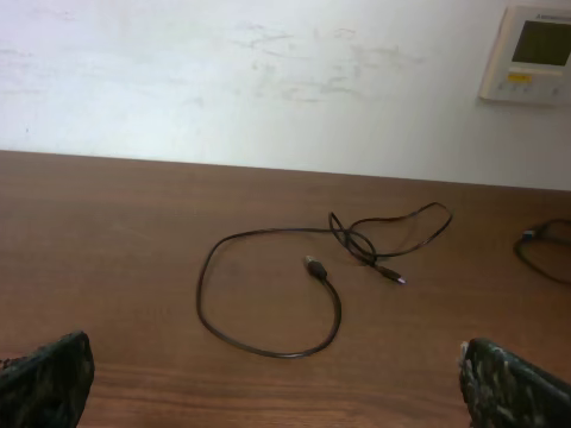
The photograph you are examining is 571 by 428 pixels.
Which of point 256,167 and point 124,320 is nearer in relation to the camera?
point 124,320

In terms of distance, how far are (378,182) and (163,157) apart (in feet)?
1.136

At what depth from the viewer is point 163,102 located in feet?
1.877

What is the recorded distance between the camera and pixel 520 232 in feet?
1.711

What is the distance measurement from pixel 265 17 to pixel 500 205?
0.442 m

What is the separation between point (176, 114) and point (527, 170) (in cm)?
58.0

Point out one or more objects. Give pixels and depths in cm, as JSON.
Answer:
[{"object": "thermostat panel", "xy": [552, 54], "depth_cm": 54.5}]

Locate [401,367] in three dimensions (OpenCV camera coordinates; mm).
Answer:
(92, 123, 308)

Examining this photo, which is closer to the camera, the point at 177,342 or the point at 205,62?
the point at 177,342

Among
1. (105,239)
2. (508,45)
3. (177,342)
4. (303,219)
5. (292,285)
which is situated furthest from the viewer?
(508,45)

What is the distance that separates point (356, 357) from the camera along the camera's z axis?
31.3 centimetres

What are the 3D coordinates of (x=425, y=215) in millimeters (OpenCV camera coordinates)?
(193, 2, 536)

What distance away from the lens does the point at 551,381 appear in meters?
0.070

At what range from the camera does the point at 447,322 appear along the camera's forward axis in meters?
0.356

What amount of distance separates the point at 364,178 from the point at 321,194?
103mm

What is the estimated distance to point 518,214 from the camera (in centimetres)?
56.8

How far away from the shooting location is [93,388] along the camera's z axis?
266mm

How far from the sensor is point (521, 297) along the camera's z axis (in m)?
0.399
